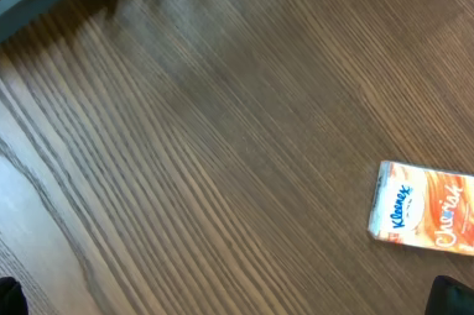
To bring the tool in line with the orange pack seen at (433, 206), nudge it right.
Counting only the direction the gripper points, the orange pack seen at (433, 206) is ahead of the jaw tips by 146 mm.
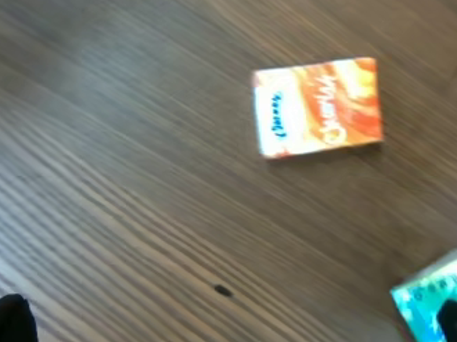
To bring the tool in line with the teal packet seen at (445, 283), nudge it right.
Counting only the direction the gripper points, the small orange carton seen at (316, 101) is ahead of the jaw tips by 180 mm.
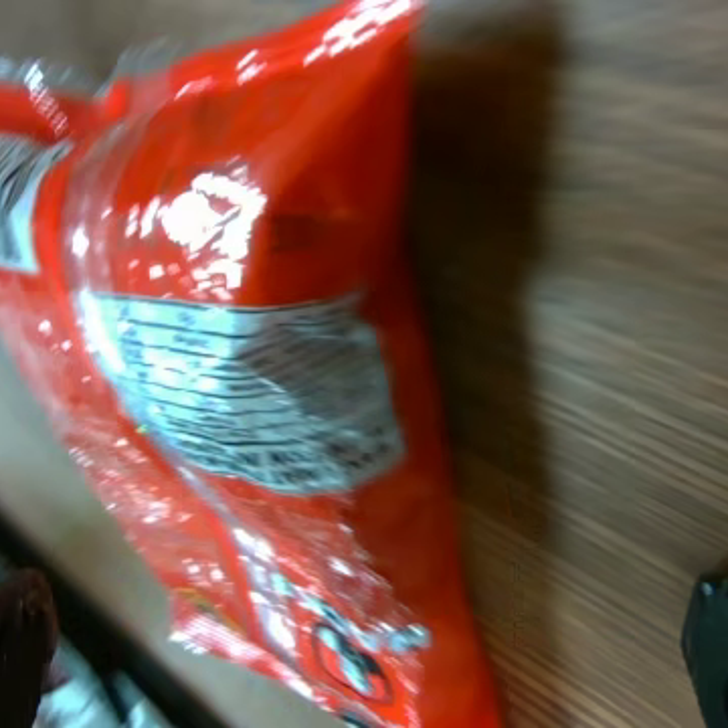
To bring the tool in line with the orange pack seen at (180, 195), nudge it left.
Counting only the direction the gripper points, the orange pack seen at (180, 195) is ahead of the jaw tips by 7 mm.
